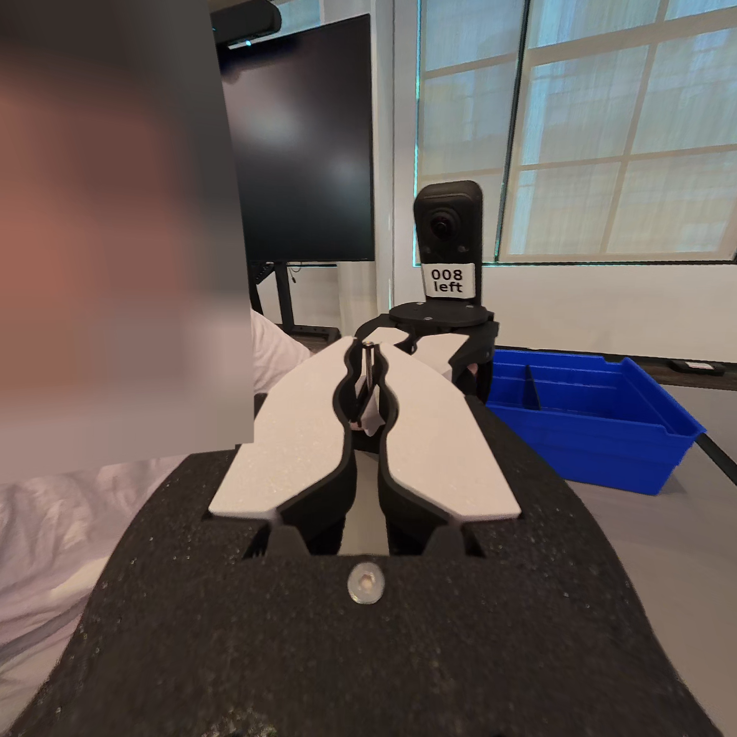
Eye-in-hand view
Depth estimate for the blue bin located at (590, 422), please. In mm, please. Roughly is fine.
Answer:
350 millimeters
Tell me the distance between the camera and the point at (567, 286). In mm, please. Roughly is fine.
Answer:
2448 millimeters
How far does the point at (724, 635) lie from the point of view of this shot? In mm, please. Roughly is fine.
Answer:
244 millimeters
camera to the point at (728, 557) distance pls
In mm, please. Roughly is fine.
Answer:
300 millimeters
